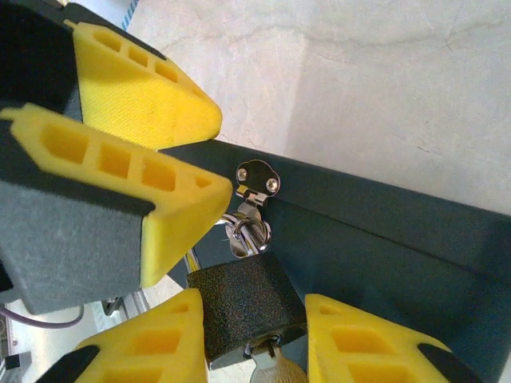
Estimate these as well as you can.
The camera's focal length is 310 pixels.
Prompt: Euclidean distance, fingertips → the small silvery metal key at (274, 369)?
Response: 16 mm

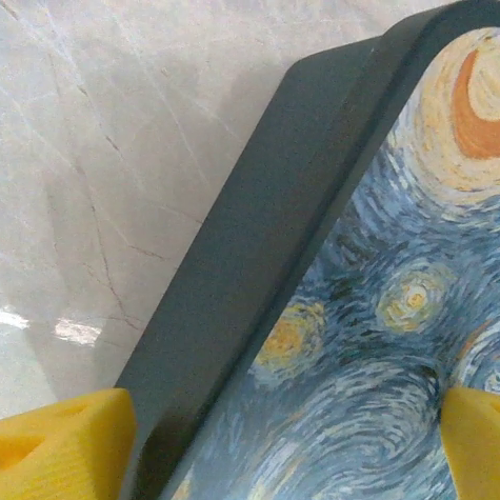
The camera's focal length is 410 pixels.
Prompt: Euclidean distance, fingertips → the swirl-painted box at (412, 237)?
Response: 48 mm

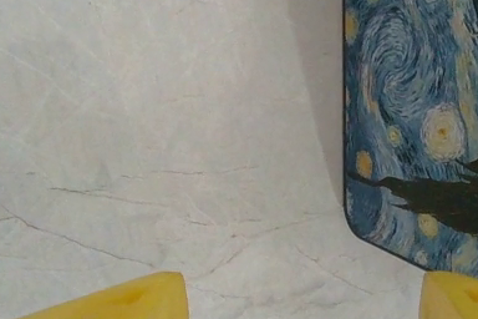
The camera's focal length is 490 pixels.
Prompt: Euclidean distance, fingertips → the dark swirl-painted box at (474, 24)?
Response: 126 mm

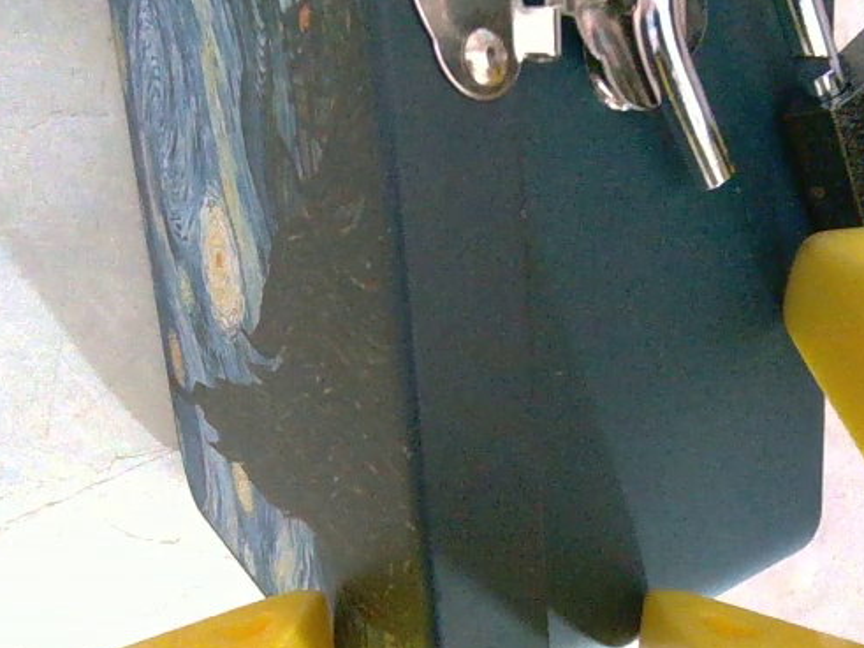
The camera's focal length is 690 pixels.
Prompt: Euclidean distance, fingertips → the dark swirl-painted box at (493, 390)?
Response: 40 mm

